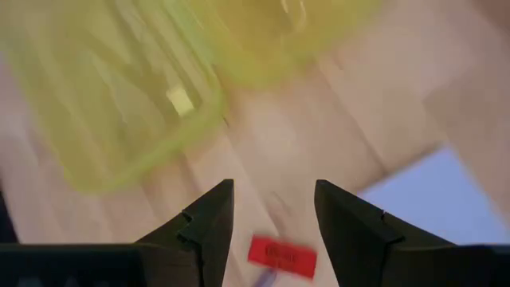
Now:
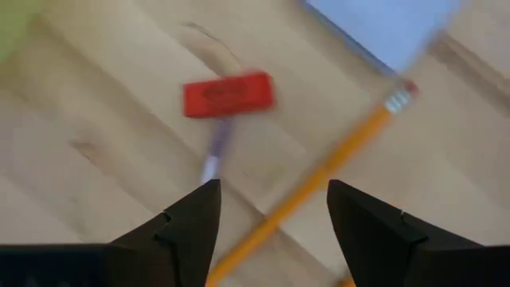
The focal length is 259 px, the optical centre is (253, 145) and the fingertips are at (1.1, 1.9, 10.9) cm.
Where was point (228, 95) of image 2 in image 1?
[282, 258]
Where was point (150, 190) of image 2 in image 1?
out of view
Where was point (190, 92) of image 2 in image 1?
[256, 242]
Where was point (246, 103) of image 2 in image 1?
[292, 270]
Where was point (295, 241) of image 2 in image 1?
out of view
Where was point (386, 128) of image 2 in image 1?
out of view
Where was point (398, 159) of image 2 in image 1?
out of view
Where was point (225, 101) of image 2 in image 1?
[278, 261]
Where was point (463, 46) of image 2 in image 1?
out of view
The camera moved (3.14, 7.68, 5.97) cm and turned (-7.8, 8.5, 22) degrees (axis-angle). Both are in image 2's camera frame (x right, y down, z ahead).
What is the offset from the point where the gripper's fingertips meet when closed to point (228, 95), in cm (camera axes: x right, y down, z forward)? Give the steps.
Same point in image 1: (282, 258)
Lens distortion: small
Without the rotation = (282, 258) rotated by (7.8, -8.5, -22) degrees = (275, 207)
Shift in y = 207 - 95 = 112 px
Pixels from centre = 207 - 145 = 62 px
Depth = (focal length × move down - pixels from centre × move ahead) / shift = (259 × 7.68 - 62 × 5.97) / 112 = (1989.12 - 370.14) / 112 = 1618.98 / 112 = 14.5 cm
Right of the camera = (x - centre x) × depth / focal length = (228 - 253) × 14.5 / 259 = -1.4 cm
Down from the camera = (y - centre y) × depth / focal length = (95 - 145) × 14.5 / 259 = -2.8 cm
From the fingertips = (right, down, depth) - fingertips = (-1.4, -2.8, 14.5) - (1.1, 1.9, 10.9) = (-2.5, -4.7, 3.6) cm
Between the fingers? no
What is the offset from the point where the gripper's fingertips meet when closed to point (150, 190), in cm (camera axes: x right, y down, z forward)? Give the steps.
Same point in image 1: out of view, so can't triangulate
Depth ≈ 15.8 cm
Right of the camera = (x - centre x) × depth / focal length = (150 - 253) × 15.8 / 259 = -6.3 cm
Down from the camera = (y - centre y) × depth / focal length = (190 - 145) × 15.8 / 259 = 2.7 cm
From the fingertips = (right, down, depth) - fingertips = (-6.3, 2.7, 15.8) - (1.1, 1.9, 10.9) = (-7.4, 0.8, 4.9) cm
Between the fingers? no
